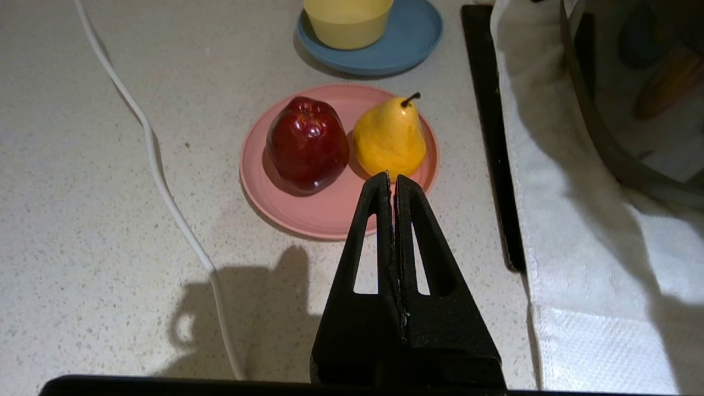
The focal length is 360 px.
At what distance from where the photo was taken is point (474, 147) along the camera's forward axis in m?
0.396

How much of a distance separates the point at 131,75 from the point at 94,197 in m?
0.189

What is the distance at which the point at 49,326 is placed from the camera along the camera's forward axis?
0.984ft

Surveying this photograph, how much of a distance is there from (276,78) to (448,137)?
0.754 feet

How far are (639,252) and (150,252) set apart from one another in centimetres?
44.5

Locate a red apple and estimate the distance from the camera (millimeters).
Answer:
[307,144], 299 millimeters

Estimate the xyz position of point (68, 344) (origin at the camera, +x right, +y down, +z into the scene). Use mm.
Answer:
(-234, 117, 292)

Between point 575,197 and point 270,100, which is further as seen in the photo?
point 270,100

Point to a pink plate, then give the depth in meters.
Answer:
(325, 212), 0.348 meters

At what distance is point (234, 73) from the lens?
1.526ft

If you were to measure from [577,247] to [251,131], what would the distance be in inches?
13.14

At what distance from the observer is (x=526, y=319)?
0.969 ft

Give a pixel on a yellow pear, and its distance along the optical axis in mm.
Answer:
(389, 138), 313 mm

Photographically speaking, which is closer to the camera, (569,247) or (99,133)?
(569,247)

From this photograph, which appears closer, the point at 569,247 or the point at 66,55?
the point at 569,247

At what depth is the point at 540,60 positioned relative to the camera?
448mm

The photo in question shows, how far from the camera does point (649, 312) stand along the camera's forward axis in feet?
0.953

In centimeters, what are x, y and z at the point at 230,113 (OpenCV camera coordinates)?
(-14.7, -10.8, 42.9)

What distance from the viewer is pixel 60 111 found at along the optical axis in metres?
0.431

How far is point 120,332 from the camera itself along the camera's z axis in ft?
0.974

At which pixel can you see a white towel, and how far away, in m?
[572,264], 0.313 m
